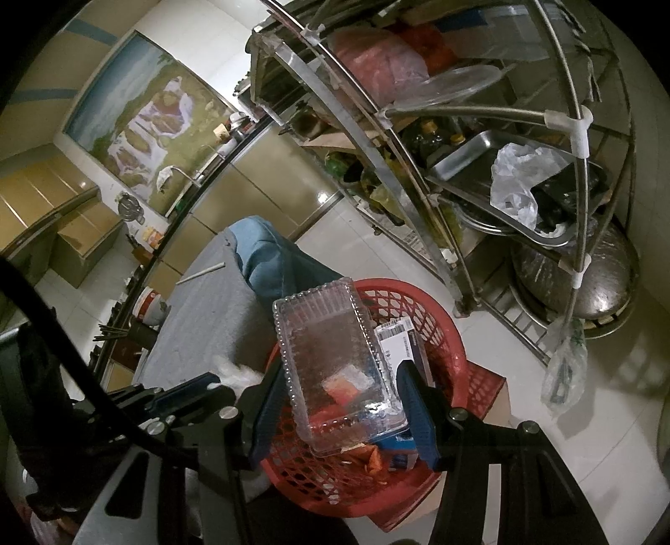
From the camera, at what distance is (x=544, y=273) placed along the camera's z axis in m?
0.38

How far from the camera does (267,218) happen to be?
1.64m

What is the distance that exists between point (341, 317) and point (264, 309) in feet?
0.78

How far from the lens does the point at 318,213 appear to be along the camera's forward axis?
1731 mm

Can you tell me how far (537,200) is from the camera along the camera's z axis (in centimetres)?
23.6

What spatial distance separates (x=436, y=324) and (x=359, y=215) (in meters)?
1.34

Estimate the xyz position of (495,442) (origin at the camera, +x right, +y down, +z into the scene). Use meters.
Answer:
(0.051, 0.048, 0.062)

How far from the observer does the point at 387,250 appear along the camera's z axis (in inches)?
45.27

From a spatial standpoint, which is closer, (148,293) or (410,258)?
(148,293)

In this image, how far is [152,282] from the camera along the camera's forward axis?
137.3cm

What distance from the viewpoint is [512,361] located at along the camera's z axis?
0.55 meters

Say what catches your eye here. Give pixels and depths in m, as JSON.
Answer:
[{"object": "metal tray", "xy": [469, 162], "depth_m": 0.407}]

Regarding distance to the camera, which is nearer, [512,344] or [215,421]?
[215,421]

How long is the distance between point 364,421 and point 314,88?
45.2 cm

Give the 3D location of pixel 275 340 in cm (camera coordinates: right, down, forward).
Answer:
(-8.3, 6.0, 32.6)

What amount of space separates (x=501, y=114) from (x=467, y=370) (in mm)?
225

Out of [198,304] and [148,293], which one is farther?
[148,293]

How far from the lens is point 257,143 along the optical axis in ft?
4.41
